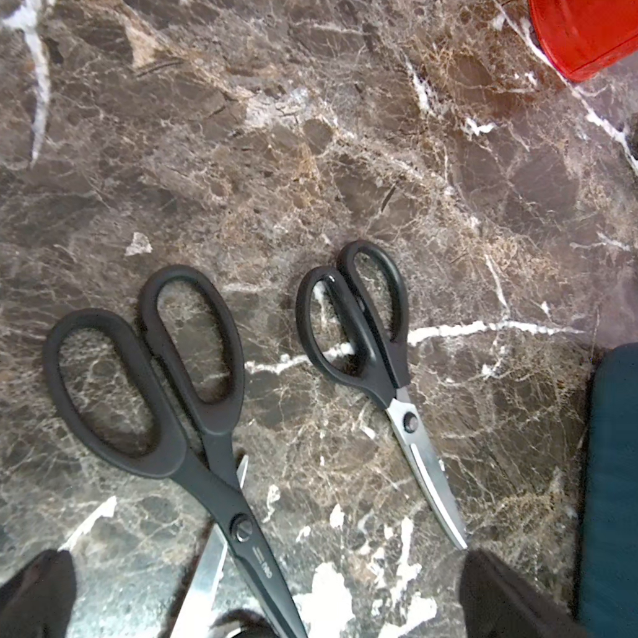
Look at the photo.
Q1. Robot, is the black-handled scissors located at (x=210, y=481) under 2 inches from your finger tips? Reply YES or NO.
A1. NO

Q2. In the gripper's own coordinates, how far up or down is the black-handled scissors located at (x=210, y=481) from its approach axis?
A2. down by 1.3 inches

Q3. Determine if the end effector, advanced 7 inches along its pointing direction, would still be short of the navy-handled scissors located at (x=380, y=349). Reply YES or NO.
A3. NO

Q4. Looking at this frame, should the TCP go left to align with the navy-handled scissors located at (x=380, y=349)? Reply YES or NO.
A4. NO

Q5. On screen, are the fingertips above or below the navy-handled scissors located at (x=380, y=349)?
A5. below

